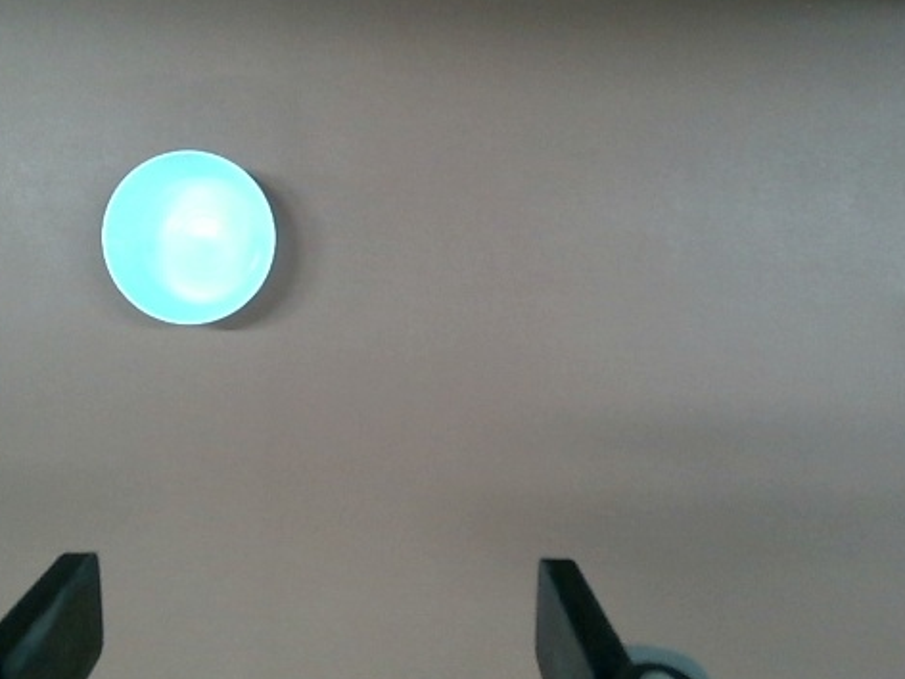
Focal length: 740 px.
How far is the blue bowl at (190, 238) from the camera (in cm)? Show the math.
Real size: about 12.2 cm
Edges: (189, 150), (189, 325)
Apparent size = 325 - 150 = 175 px
Distance = focal length * real size / apparent size = 740 * 12.2 / 175 = 51.6 cm
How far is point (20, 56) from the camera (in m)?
0.55
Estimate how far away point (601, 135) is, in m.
0.55
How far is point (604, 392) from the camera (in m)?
0.56
